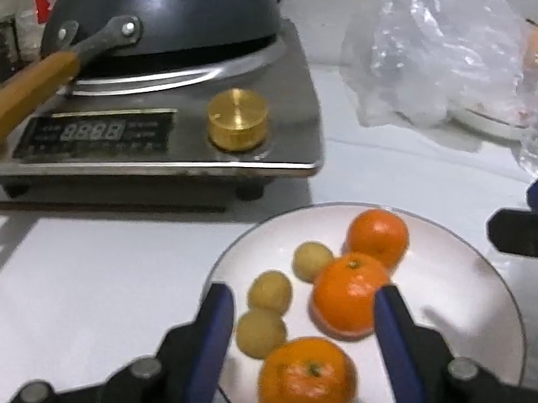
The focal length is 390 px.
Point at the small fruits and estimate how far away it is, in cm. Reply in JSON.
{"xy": [269, 293], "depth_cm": 20.3}
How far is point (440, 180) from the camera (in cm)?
36.1
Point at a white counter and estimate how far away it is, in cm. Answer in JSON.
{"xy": [50, 297], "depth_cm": 21.4}
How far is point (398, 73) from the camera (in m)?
0.41
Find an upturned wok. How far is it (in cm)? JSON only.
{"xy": [171, 6], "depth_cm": 31.8}
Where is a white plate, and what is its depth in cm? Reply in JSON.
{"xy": [487, 297], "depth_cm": 21.2}
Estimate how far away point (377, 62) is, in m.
0.39
